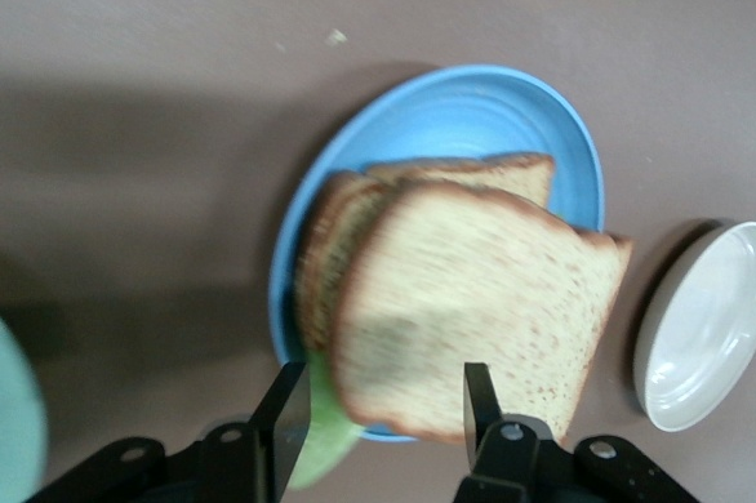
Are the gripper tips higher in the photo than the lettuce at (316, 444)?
Yes.
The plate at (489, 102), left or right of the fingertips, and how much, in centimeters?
4.7 centimeters right.
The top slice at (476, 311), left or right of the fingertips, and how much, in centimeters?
3.6 centimeters right.
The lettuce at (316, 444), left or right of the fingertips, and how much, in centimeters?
3.2 centimeters left.
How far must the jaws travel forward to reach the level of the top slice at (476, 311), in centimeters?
Roughly 5.0 centimeters ahead of the tips.
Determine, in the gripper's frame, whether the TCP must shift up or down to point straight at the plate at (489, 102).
Move up.
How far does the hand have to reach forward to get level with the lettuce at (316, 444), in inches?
1.5 inches.
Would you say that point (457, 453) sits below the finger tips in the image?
Yes.
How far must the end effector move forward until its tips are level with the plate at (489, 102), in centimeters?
10.1 centimeters or so.
